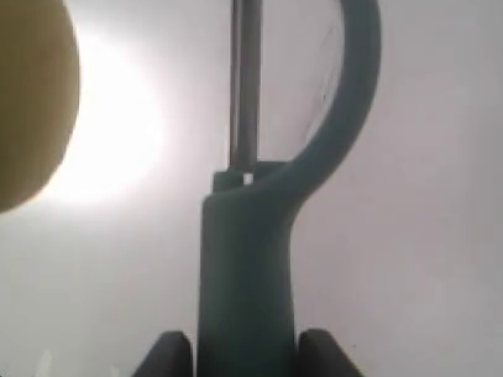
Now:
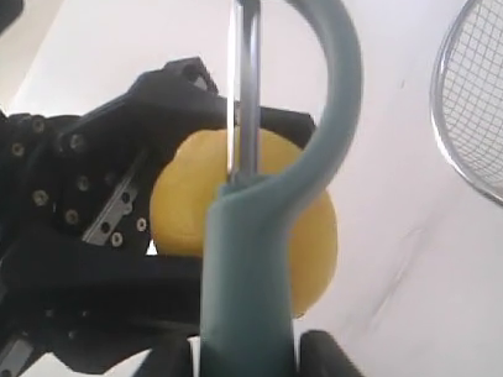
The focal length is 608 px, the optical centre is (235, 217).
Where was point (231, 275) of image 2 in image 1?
moved
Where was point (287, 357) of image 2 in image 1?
on the gripper
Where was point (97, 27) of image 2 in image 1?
out of view
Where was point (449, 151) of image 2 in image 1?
out of view
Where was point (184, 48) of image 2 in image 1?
out of view
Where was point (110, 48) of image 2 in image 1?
out of view
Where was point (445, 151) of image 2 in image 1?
out of view
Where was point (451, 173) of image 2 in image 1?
out of view
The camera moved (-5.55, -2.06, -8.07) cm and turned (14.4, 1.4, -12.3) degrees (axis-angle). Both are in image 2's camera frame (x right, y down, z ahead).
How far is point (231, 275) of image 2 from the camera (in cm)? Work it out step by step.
In image 1: it moved, so can't triangulate
Depth by eye ~ 10.8 cm
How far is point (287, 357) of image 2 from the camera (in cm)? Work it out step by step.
In image 1: it moves with the camera, so can't triangulate
Depth by eye ~ 10.5 cm
